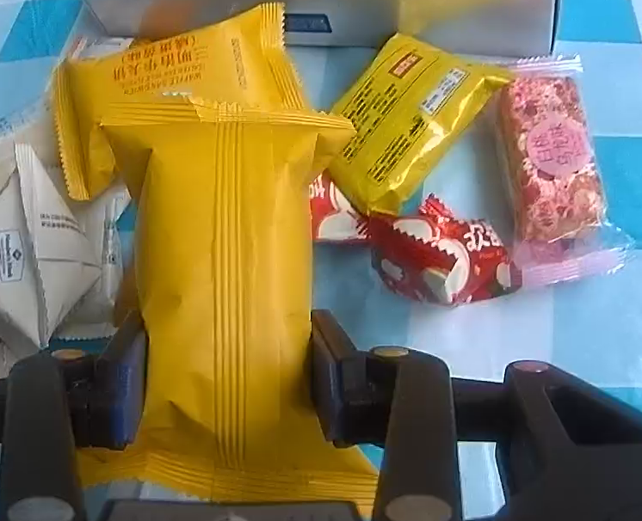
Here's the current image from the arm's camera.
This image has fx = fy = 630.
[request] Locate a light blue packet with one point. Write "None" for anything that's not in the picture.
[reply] None
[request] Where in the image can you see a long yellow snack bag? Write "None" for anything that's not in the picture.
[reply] [225, 266]
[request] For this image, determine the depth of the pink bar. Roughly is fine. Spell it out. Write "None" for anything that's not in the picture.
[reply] two hundred thirty-one millimetres
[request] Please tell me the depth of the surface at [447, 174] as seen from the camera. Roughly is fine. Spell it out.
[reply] two hundred sixty-three millimetres
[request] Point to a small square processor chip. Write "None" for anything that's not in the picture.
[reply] None
